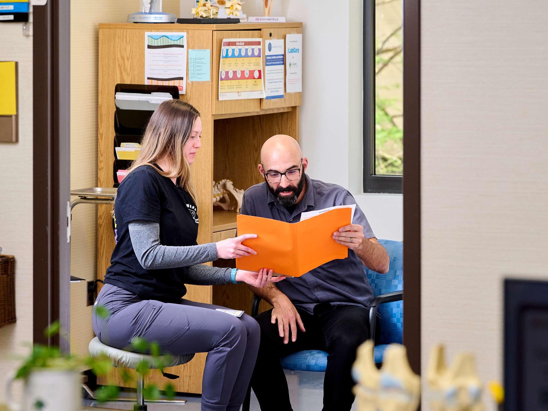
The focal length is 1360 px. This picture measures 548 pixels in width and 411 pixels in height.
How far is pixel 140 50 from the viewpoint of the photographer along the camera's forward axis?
21.6 feet

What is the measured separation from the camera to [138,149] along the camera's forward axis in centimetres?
653

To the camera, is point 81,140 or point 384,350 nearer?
point 384,350

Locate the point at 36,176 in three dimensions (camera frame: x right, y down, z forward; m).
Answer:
(-0.71, -0.09, 4.07)

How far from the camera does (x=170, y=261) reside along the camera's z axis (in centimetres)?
460

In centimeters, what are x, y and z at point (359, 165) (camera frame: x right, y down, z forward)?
(50, -23, 801)

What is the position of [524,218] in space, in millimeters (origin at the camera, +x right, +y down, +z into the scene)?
(596, 30, 3234)

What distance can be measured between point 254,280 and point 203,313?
329mm

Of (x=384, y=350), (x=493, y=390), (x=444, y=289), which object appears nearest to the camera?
(x=493, y=390)

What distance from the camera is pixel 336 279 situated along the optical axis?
5494 millimetres

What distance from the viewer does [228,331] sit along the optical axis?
4.61 metres

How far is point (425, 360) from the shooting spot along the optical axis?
11.1 ft

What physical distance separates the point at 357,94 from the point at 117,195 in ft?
10.9

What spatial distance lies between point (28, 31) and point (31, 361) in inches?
80.9

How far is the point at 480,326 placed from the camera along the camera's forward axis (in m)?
3.32

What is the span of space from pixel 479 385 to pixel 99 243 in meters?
5.10

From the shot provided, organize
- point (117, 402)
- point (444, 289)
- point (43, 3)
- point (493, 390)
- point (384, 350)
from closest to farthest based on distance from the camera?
point (493, 390), point (444, 289), point (43, 3), point (384, 350), point (117, 402)

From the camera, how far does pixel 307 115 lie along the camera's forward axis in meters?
7.97

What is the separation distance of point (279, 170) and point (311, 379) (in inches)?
88.1

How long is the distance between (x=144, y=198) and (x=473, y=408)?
2.87 m

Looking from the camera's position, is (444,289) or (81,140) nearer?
(444,289)

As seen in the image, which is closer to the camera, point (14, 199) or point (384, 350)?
point (14, 199)

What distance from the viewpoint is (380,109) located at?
8.07 meters
